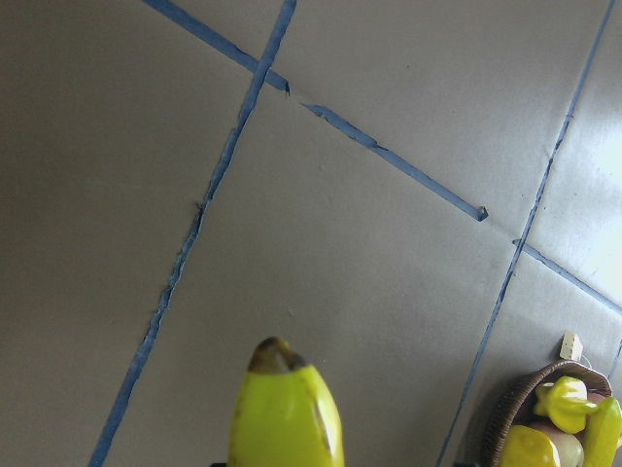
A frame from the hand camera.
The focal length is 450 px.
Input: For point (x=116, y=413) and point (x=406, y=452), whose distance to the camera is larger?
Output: point (x=406, y=452)
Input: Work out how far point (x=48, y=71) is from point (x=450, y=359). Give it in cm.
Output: 46.9
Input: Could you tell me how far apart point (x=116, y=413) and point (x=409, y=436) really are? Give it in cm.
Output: 32.3
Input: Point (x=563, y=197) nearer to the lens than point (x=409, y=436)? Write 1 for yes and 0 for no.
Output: 0
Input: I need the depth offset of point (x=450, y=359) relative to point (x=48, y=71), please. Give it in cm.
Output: 25.8
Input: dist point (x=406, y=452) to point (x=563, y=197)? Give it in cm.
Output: 38.0
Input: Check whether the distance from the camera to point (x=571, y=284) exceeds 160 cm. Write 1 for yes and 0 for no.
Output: 0
